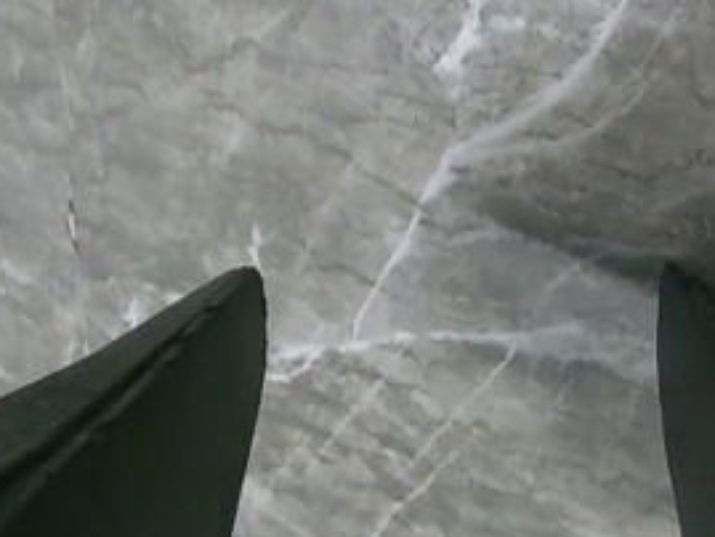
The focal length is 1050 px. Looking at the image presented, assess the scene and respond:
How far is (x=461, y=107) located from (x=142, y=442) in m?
0.073

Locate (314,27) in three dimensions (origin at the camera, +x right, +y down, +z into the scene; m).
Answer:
(-0.007, -0.038, 0.165)

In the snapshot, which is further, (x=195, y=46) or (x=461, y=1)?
(x=195, y=46)

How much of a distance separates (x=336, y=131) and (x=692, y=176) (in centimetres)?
6.2

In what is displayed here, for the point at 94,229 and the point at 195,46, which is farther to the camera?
the point at 94,229

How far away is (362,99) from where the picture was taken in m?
0.166

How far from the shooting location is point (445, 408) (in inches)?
7.51

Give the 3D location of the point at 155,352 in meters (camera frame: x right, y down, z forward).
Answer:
(-0.021, 0.008, 0.114)

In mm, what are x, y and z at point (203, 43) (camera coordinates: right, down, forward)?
(-26, -39, 183)

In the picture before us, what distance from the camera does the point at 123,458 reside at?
9.9cm

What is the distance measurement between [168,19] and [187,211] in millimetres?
40

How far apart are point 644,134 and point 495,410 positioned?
0.211 ft

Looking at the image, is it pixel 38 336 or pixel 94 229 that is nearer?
pixel 94 229

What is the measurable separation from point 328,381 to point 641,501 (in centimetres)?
6.6

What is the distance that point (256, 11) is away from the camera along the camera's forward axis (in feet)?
0.561

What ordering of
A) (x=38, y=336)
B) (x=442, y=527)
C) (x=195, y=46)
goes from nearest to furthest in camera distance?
(x=195, y=46) → (x=442, y=527) → (x=38, y=336)

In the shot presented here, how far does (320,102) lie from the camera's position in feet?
0.565

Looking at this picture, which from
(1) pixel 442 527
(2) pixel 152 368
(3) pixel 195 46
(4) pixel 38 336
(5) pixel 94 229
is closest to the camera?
(2) pixel 152 368

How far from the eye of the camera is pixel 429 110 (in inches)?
6.22

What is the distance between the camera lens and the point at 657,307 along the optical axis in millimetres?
150

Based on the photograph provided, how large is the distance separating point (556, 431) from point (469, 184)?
0.151 ft

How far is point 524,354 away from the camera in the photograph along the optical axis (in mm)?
172

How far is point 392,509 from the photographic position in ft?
0.711
